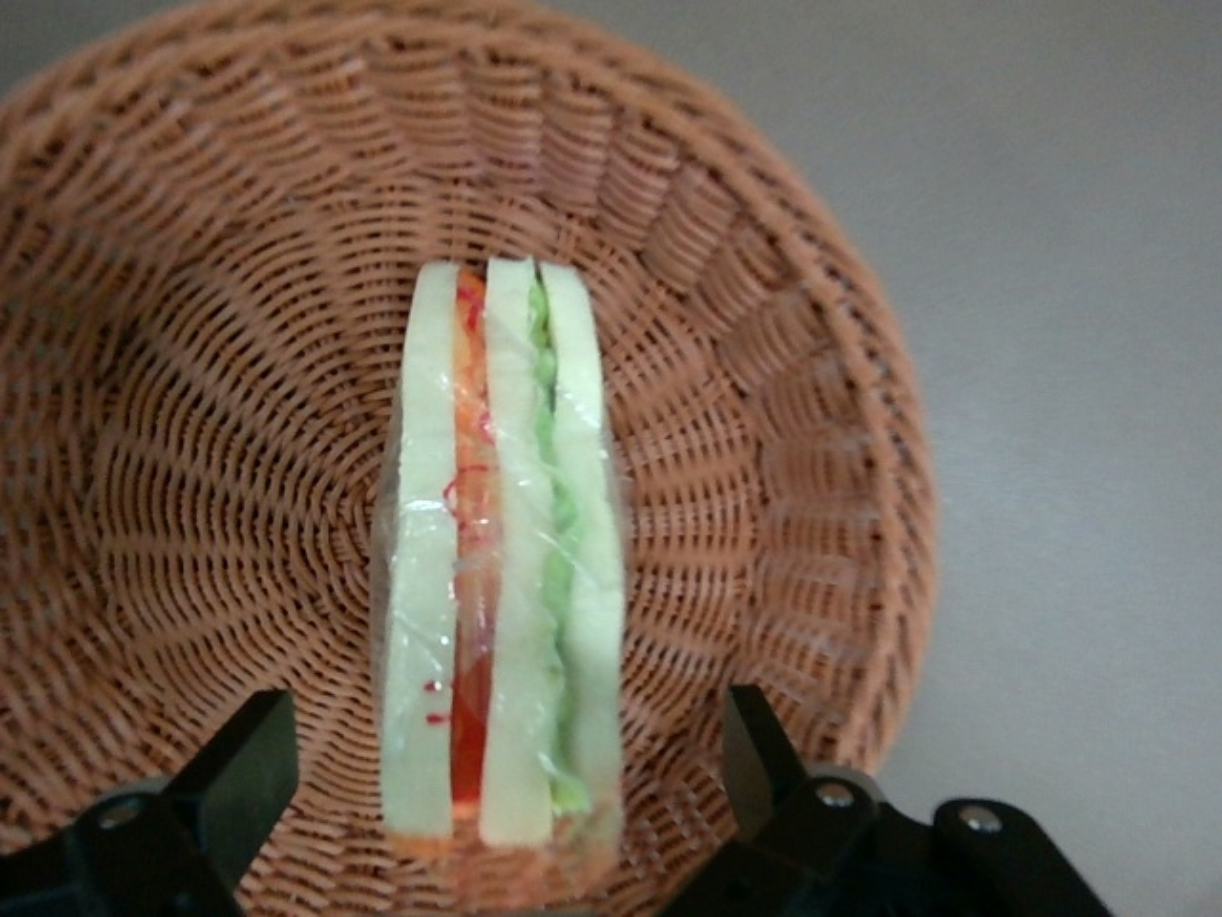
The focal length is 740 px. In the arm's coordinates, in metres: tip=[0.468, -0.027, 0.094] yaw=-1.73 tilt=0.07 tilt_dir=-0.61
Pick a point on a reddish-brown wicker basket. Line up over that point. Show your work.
Reddish-brown wicker basket: at (235, 180)
Where the gripper would land: (561, 705)
Error right in the picture: about -0.090 m
Error up in the picture: about 0.129 m
Picture right, in the arm's axes = (cos(yaw), sin(yaw)) = (cos(-1.73), sin(-1.73)) = (-0.159, -0.987)
Picture up, in the arm's axes = (-sin(yaw), cos(yaw)) = (0.987, -0.159)
Move = error right * picture right + error up * picture up = -0.090 * (-0.159, -0.987) + 0.129 * (0.987, -0.159) = (0.142, 0.068) m
New position = tip + move = (0.468, -0.027) + (0.142, 0.068) = (0.610, 0.041) m
Length of the move = sqrt(0.142^2 + 0.068^2) = 0.157 m
Already lined up (within 0.02 m)? 0.157 >= 0.02, so no
